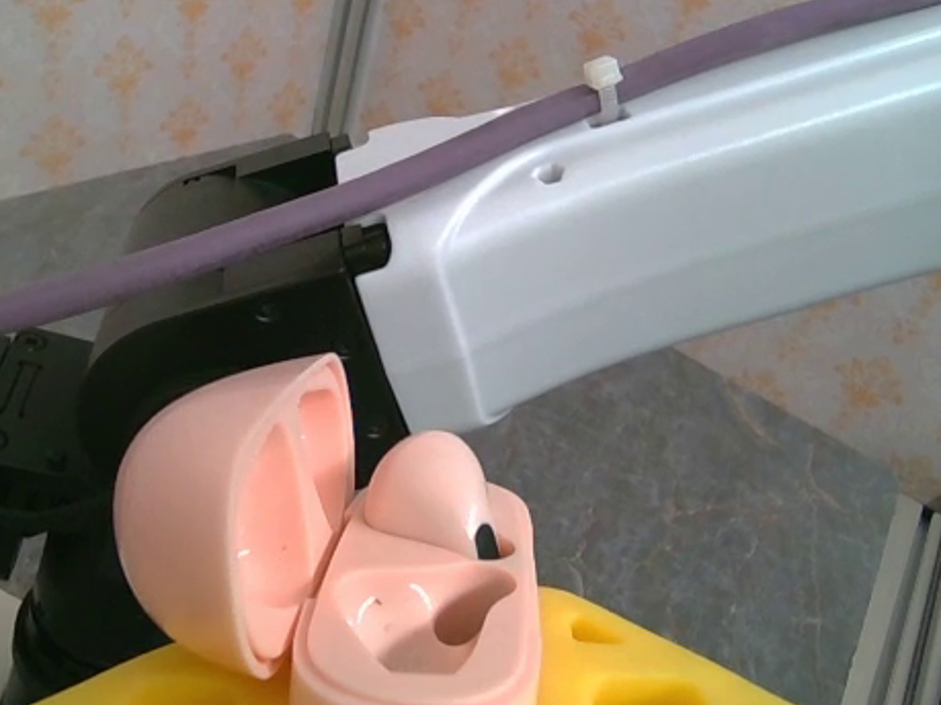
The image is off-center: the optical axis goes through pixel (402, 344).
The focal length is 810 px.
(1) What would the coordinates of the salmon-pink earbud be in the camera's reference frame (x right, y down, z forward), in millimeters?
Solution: (3, 15, 82)
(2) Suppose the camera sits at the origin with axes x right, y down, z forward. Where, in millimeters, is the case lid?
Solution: (-12, 10, 61)
